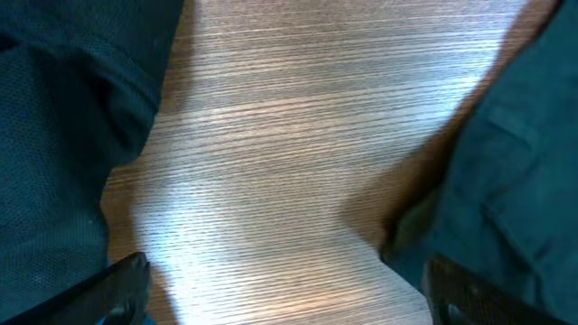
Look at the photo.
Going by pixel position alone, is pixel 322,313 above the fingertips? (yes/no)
no
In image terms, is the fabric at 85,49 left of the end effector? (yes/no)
yes
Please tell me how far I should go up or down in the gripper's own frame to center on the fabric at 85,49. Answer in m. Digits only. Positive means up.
0.064
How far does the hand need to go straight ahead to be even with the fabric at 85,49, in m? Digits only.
0.027
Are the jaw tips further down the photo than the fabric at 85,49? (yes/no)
yes
